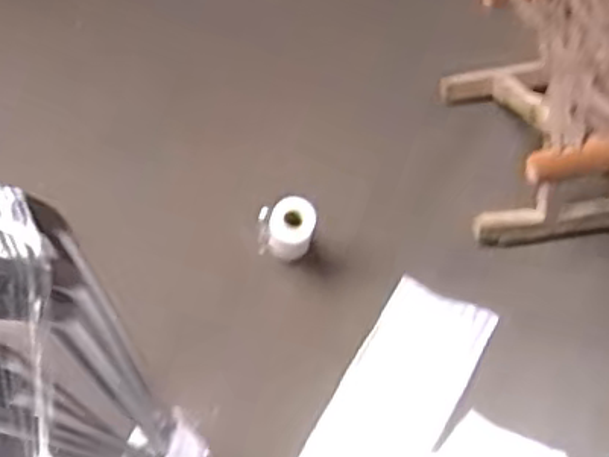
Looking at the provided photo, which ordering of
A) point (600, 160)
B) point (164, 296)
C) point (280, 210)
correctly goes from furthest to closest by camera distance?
point (164, 296), point (280, 210), point (600, 160)

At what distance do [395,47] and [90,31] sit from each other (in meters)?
0.451

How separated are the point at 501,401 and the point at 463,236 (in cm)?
22.0

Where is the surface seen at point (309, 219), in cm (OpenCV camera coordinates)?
(0.5, -1.1, 104.7)

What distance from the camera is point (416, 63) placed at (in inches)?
48.13

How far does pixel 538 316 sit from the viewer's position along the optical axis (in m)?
1.105

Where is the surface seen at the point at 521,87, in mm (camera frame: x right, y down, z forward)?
(291, -189, 1174)

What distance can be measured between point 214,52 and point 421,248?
0.421 meters

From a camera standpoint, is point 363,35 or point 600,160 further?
point 363,35

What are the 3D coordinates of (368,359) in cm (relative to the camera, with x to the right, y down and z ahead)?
(8.2, 16.7, 110.4)

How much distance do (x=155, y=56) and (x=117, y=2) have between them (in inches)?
4.17

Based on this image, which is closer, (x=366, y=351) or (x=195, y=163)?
(x=366, y=351)

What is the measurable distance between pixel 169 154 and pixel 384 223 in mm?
323

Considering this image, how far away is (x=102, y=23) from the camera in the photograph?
4.247 feet

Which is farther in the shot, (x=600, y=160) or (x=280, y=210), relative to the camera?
(x=280, y=210)

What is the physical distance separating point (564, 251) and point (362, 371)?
30.8 centimetres

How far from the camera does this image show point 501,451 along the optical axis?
1.054m

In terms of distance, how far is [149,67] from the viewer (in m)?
1.279

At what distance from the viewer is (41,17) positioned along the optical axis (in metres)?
1.280

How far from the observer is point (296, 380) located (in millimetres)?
1106

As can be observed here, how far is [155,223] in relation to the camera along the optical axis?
1192 mm

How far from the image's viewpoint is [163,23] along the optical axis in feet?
4.219

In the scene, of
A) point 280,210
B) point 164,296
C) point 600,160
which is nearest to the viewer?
point 600,160
